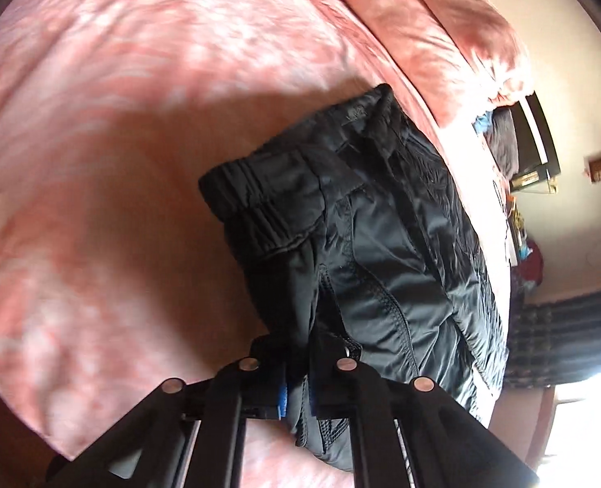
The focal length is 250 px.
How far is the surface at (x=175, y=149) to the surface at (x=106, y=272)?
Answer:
Roughly 8.0 centimetres.
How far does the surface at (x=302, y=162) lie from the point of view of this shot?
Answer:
Roughly 16.4 centimetres.
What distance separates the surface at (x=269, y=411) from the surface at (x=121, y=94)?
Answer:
Roughly 18.6 centimetres.
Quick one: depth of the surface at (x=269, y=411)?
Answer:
Roughly 6.5 centimetres.
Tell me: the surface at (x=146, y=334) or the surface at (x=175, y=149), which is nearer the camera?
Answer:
The surface at (x=146, y=334).
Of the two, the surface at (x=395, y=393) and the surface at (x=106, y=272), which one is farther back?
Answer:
The surface at (x=106, y=272).
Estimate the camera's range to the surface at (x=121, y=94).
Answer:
Roughly 10.8 centimetres.
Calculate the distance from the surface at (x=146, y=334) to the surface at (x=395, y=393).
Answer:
Roughly 11.4 centimetres.
